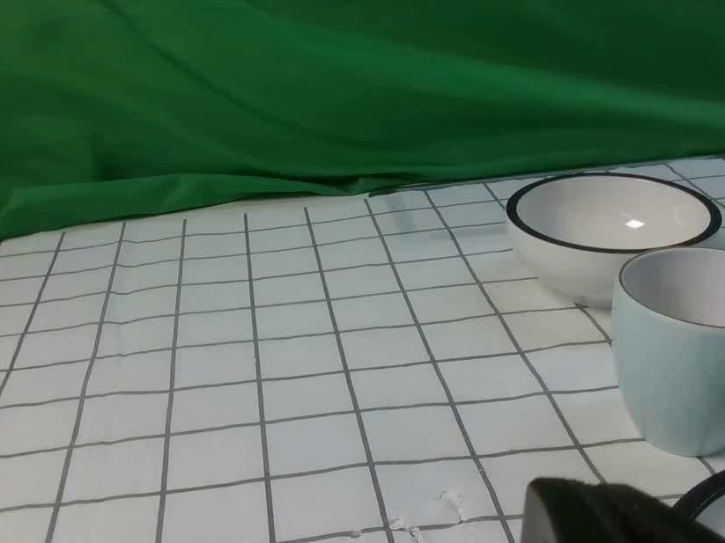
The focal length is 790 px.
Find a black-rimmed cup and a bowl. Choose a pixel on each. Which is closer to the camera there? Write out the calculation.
Black-rimmed cup: at (712, 309), depth ≈ 35.9 cm
Bowl: at (587, 218), depth ≈ 49.5 cm
Comparison: 35.9 < 49.5
Answer: black-rimmed cup
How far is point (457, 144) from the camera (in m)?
0.637
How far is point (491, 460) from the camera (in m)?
0.361
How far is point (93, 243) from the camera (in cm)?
60.2
